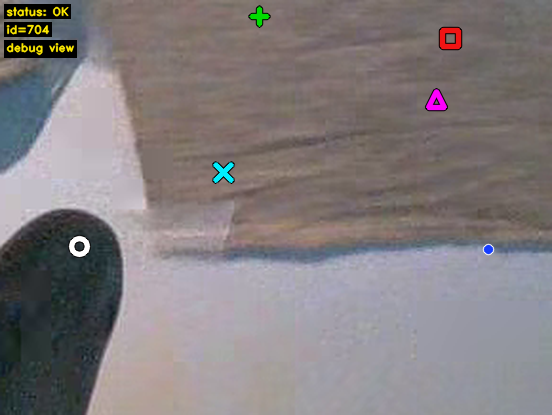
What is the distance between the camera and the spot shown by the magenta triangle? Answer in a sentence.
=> The depth of the spot shown by the magenta triangle is 36.1 centimetres.
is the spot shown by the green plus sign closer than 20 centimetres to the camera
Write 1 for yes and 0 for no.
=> 0
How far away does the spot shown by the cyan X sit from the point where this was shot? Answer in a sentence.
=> From where the picture was taken, the spot shown by the cyan X is about 39.6 centimetres away.
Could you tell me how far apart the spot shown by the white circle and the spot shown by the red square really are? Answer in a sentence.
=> The Euclidean distance from the spot shown by the white circle to the spot shown by the red square measures 27.8 centimetres.
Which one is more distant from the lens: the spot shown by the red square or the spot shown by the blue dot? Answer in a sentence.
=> Comparing how far the spot shown by the red square and the spot shown by the blue dot are from the camera, the farther is the spot shown by the blue dot.
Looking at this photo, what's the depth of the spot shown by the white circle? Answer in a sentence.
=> The spot shown by the white circle lies at roughly 9.3 centimetres from the camera.
